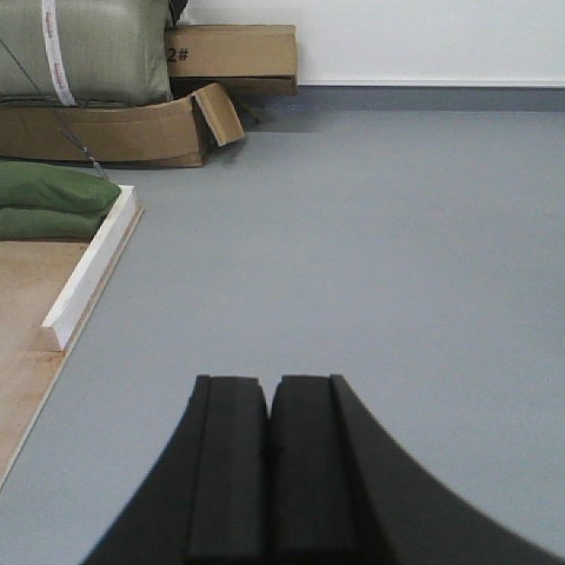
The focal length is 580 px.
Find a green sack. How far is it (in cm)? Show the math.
Position in the image: (8, 183)
Opposite edges: (30, 205), (33, 162)
Apparent span = √((33 − 30)² + (205 − 162)²) = 43 px
Physical span ≈ 12.7 cm
Distance = focal length × physical span ÷ apparent span = 580 × 12.7 ÷ 43 = 171.3 cm
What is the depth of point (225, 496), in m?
0.099
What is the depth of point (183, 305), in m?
1.533
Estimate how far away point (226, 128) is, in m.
2.145
